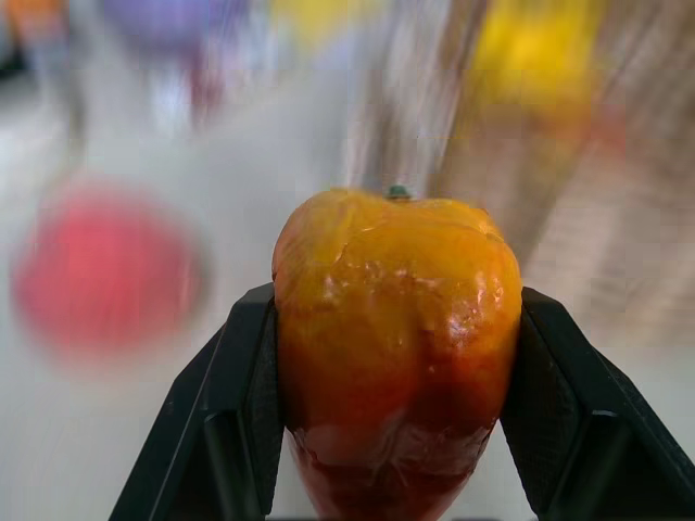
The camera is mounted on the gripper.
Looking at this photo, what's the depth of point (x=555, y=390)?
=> 6.6cm.
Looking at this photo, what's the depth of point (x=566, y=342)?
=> 7.0cm.
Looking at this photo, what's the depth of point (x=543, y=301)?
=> 8.0cm.
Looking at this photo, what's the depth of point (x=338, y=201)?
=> 8.4cm.
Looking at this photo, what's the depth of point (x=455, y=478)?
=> 8.2cm.
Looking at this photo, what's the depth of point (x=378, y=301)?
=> 6.9cm.
